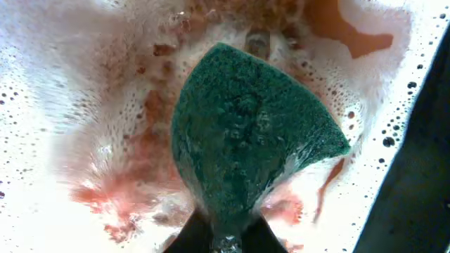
how far left right up down to get on the green sponge at (254, 133)
I need it in inches. 0.4 in right and 1.5 in up, roughly.
Let me know the depth of the green sponge at (254, 133). I need it in inches. The green sponge at (254, 133) sits about 2.9 in away.
